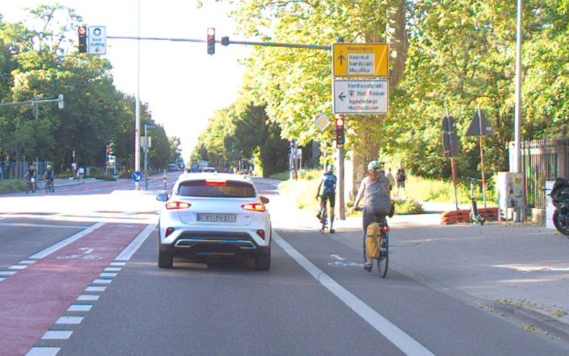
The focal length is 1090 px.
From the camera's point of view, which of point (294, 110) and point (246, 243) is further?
point (294, 110)

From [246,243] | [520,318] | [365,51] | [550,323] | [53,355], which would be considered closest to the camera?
[53,355]

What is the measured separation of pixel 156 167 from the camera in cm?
6076

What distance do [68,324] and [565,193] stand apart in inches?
552

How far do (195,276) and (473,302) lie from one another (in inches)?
173

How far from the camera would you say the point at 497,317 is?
12208 millimetres

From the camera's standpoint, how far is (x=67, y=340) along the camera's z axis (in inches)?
384

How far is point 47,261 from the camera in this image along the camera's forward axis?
18012 millimetres

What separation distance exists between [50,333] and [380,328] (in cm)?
326

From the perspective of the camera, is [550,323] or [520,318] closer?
[550,323]

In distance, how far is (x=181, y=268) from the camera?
1725 centimetres

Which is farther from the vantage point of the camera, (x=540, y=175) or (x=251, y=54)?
(x=251, y=54)

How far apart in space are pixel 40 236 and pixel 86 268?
309 inches

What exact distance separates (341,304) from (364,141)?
2584 centimetres

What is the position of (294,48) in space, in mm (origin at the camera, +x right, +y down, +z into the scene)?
(334, -4190, 37295)

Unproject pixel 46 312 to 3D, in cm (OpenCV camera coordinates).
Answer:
(-257, 138, 1171)

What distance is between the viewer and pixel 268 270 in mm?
17322

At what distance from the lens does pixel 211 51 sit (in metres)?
35.1

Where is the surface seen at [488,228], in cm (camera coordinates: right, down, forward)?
(486, 115, 2650)

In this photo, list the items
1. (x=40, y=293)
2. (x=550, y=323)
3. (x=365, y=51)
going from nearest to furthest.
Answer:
(x=550, y=323)
(x=40, y=293)
(x=365, y=51)

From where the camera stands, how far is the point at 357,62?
116ft

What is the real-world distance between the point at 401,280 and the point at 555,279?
7.26ft

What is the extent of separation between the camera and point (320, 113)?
35057 millimetres
